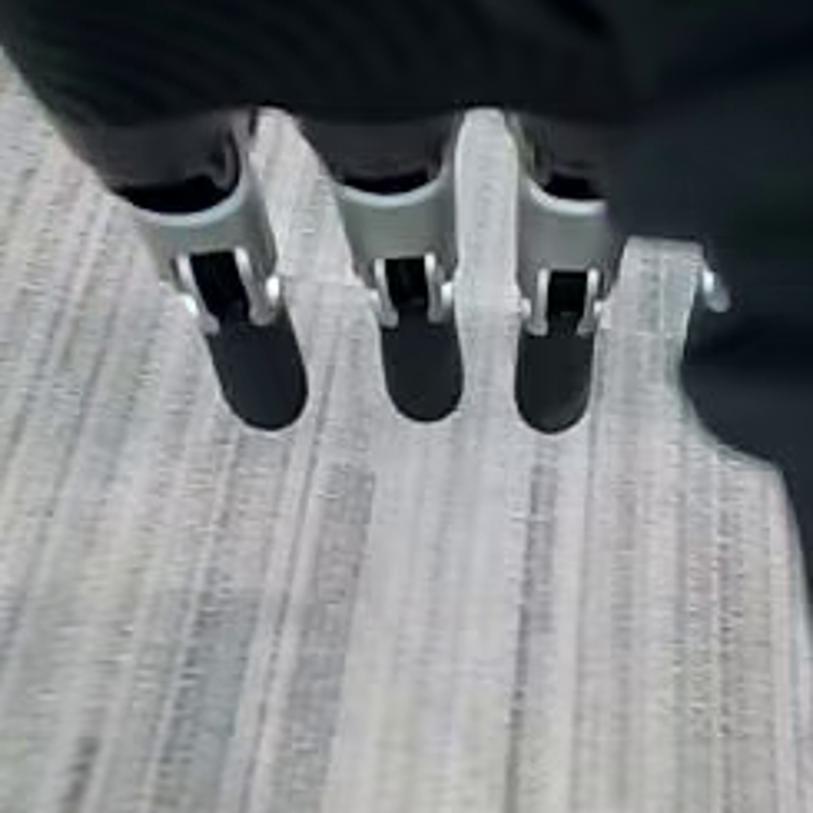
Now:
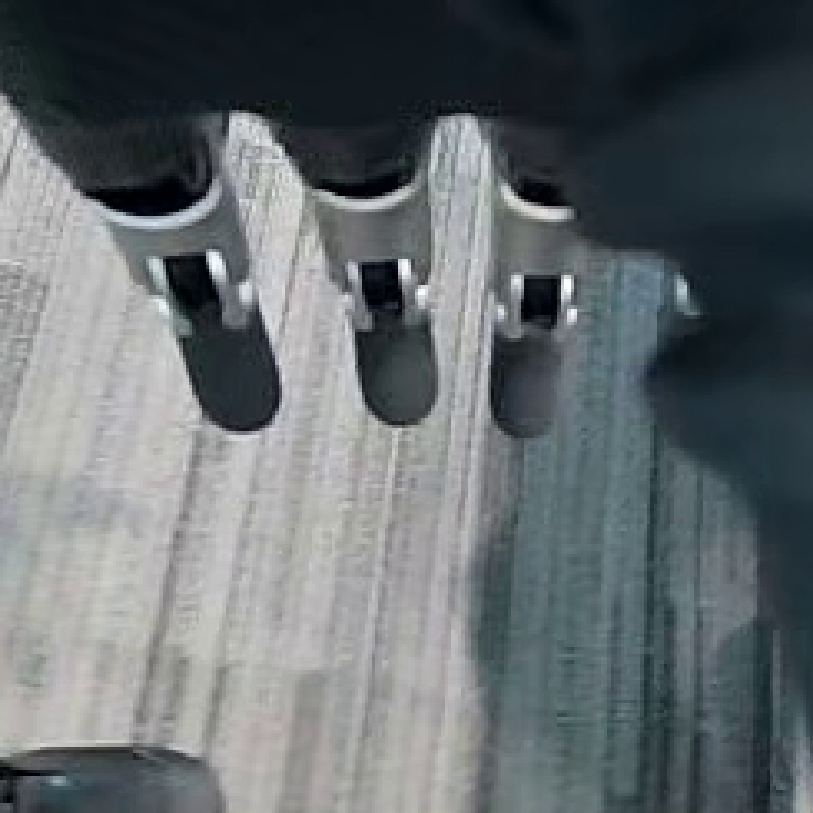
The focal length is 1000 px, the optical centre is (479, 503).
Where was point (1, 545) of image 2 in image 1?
[355, 737]
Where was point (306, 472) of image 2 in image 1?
[630, 636]
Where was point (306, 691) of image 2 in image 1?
out of view
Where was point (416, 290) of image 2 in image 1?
moved
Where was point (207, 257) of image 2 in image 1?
on the gripper
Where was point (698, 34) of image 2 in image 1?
on the gripper
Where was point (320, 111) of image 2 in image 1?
on the gripper
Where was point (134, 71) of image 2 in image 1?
on the gripper
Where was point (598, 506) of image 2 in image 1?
out of view
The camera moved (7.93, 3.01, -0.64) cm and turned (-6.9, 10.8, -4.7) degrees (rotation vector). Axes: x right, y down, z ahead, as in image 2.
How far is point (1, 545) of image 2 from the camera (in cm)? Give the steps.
In image 1: (355, 737)
Lens distortion: small
Without the rotation = (355, 737) rotated by (6.9, -10.8, 4.7) degrees = (147, 601)
Shift in x = 147 - 1 = 146 px
Pixels from centre = 147 - 479 = -332 px
Depth = (focal length * move right - pixels from centre * move ahead) / shift = (1000 * 7.93 - (-332) * (-0.64)) / 146 = (7930 - 212.48) / 146 = 7717.52 / 146 = 52.9 cm
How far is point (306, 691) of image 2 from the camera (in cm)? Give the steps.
In image 1: out of view, so can't triangulate
Estimated depth: about 56.5 cm
